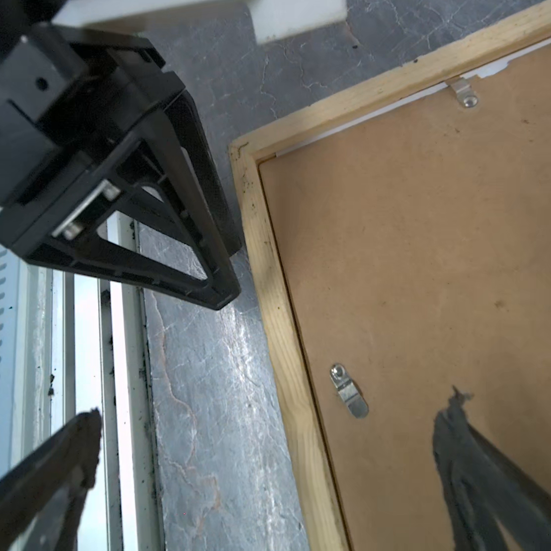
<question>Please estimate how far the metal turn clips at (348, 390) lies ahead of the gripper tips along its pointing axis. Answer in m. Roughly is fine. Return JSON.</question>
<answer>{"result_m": 0.05}</answer>
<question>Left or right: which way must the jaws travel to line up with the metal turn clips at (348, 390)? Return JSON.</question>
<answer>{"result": "right"}</answer>
